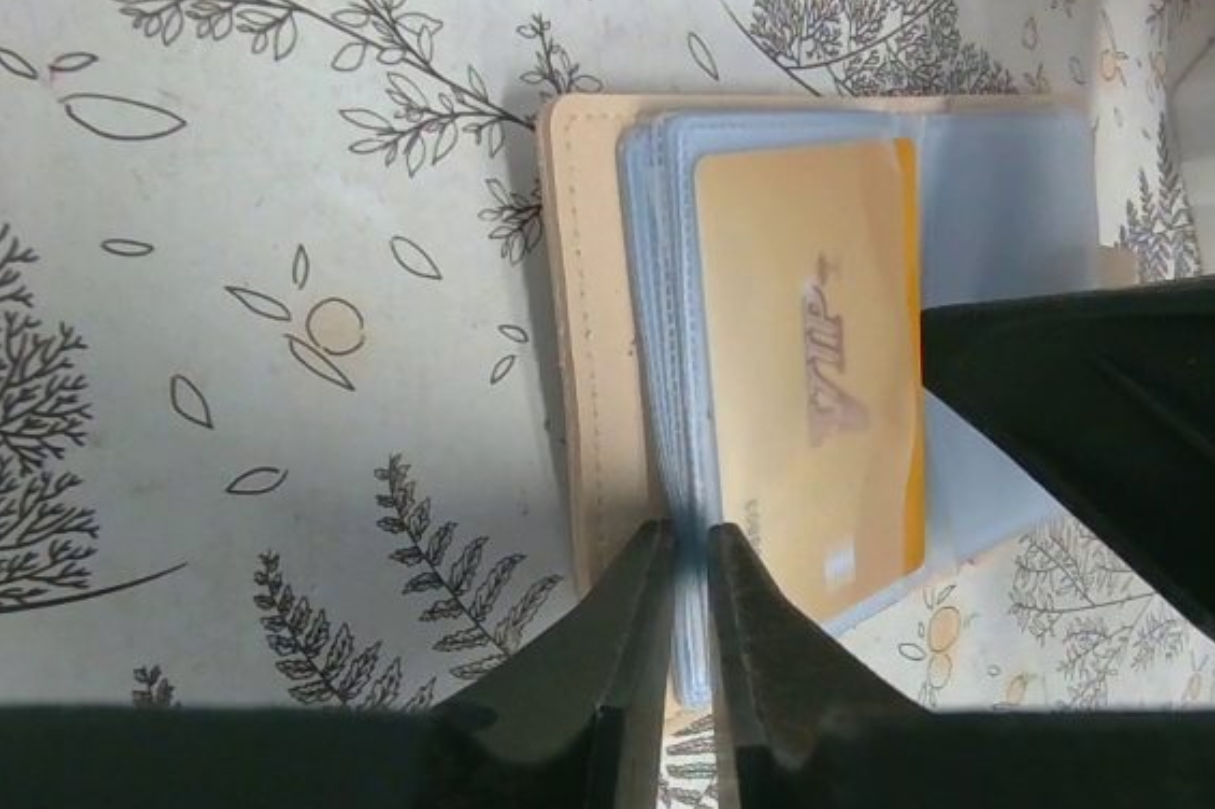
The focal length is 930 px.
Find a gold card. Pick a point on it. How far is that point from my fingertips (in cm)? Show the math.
Where the fingertips would meet: at (692, 540), depth ≈ 14.9 cm
Gold card: at (805, 209), depth ≈ 15.4 cm
Ahead = object depth − fingertip depth = 15.4 − 14.9 = 0.5 cm
Right of the fingertips ≈ 1.9 cm
Down from the fingertips ≈ -5.4 cm
Total distance = √(ahead² + right² + down²) = √(0.5² + 1.9² + (-5.4)²) = 5.7 cm
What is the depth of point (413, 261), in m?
0.123
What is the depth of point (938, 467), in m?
0.204
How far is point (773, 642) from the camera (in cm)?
9.3
